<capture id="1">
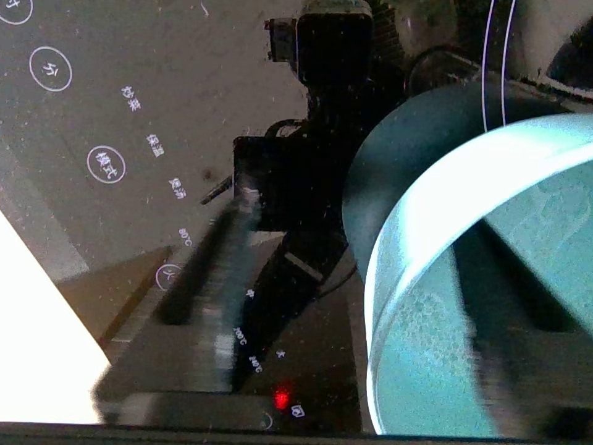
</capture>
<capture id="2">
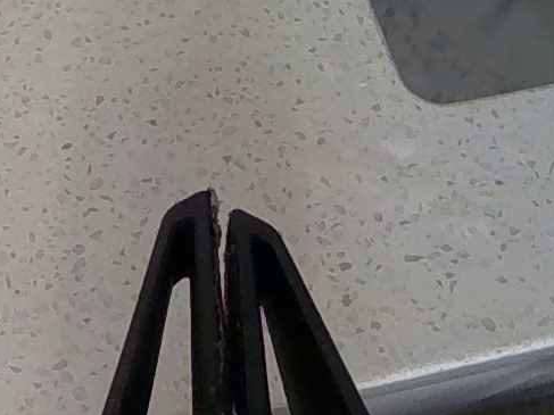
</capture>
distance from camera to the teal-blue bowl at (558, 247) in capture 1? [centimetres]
13.8cm
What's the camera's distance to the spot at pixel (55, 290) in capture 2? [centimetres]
25.9cm
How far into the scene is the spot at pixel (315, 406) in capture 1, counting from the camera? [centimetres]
17.9cm
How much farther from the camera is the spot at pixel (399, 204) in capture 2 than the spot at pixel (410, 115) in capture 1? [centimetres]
17.6cm
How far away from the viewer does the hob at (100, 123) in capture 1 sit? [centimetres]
12.9cm
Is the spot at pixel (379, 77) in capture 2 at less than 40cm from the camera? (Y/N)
Y
